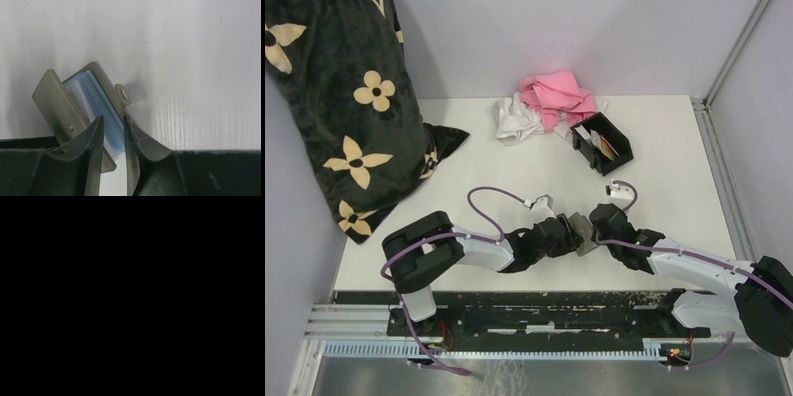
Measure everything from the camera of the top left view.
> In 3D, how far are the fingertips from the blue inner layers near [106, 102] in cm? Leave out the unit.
3
